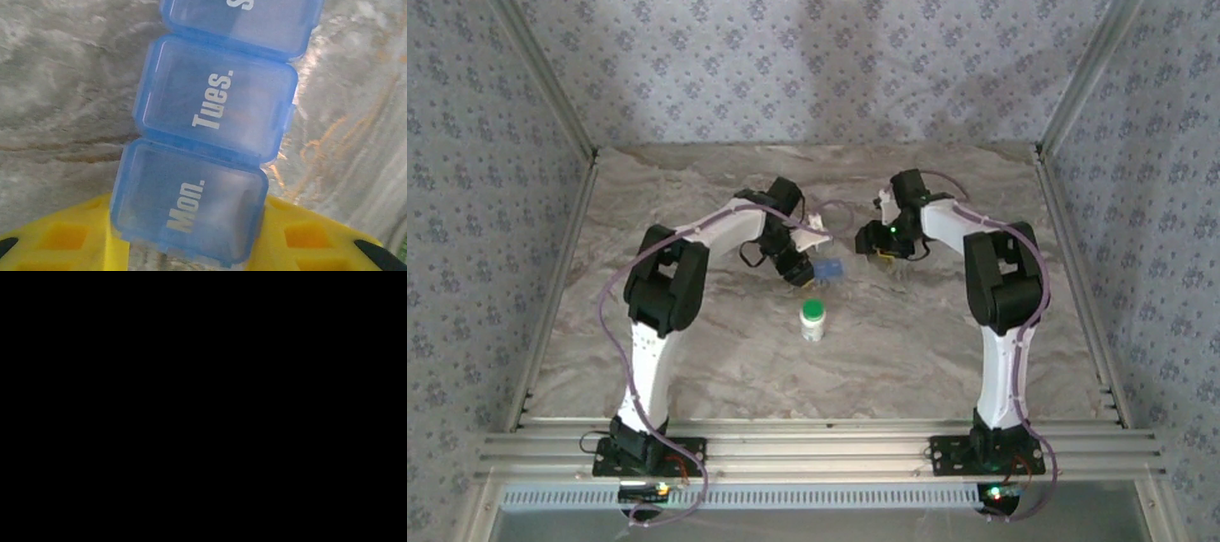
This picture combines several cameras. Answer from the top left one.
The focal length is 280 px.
Needed: the hand-frame displacement taking the fingertips to the blue weekly pill organizer at x=216, y=105. Answer in m.
Right: 0.008 m, up: 0.040 m, back: 0.004 m.
